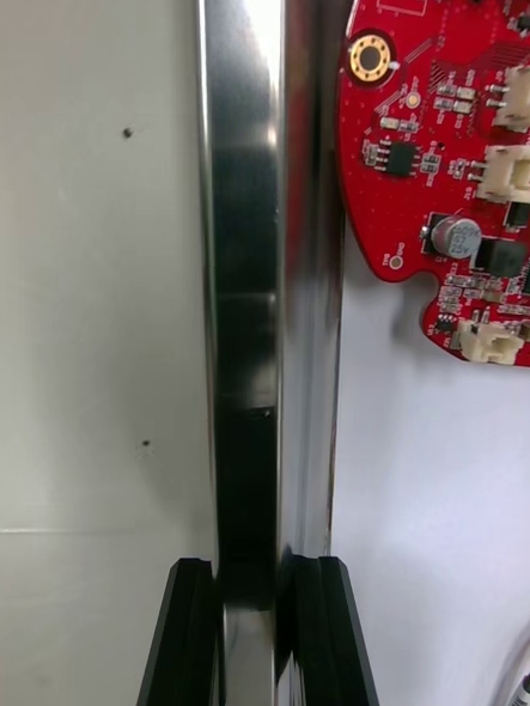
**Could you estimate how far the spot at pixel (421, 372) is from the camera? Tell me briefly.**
Estimated at 13.9 cm.

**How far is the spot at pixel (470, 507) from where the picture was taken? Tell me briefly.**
Around 15.4 cm.

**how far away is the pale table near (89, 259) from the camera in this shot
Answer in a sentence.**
That's 12.8 cm.

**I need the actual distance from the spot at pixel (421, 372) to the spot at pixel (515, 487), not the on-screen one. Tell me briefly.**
roughly 5.2 cm

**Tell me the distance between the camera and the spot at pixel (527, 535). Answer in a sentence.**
The depth is 15.7 cm.

